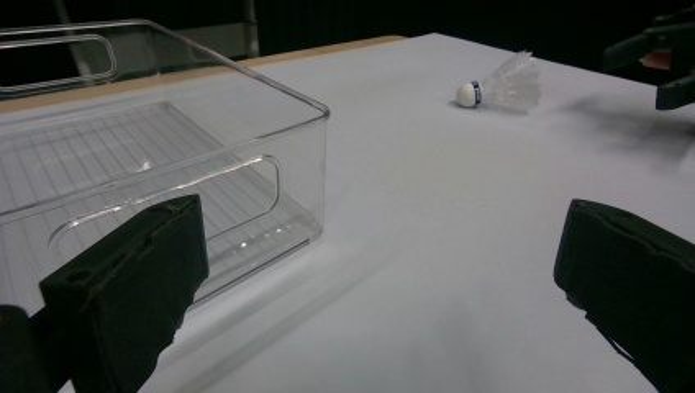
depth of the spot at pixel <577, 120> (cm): 38.1
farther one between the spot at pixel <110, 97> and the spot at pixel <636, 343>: spot at pixel <110, 97>
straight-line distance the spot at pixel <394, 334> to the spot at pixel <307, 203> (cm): 7.8
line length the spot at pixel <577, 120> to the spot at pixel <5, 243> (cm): 45.6
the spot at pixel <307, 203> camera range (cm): 18.8
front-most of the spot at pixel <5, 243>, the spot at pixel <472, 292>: spot at pixel <5, 243>
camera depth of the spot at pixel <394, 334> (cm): 16.4
